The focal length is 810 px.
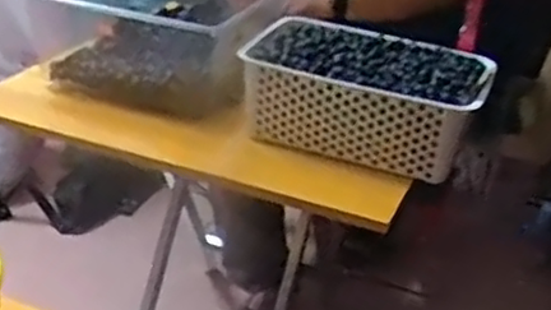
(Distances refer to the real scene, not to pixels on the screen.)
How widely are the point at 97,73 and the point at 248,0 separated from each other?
14.40 inches

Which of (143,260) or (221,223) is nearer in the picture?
(221,223)

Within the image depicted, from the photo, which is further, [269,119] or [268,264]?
[268,264]

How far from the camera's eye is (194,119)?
3.712 feet

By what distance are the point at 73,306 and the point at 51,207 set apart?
229 millimetres

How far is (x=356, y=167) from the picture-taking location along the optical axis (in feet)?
3.362

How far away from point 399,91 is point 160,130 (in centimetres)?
34.2

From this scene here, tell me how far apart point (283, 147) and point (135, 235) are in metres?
0.868

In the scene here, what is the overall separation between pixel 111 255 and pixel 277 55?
954 millimetres

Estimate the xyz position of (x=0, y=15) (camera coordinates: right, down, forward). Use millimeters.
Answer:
(-583, -295, 1732)

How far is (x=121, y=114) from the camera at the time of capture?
1.134 meters

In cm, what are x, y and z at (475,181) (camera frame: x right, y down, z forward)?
(26.2, 3.5, 105.9)

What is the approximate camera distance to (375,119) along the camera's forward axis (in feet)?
3.214

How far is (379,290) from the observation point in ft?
4.959

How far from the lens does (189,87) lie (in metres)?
1.094

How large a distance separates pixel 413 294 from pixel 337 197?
2.066ft

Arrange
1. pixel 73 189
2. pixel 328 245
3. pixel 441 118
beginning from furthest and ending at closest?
1. pixel 73 189
2. pixel 328 245
3. pixel 441 118

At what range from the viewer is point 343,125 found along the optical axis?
0.998 meters

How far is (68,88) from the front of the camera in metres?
1.141

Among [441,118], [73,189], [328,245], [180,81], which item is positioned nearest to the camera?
[441,118]

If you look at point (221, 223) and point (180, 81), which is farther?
point (221, 223)

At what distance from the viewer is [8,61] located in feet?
5.837

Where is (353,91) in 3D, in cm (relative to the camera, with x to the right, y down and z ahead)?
(9.4, -7.6, 96.6)
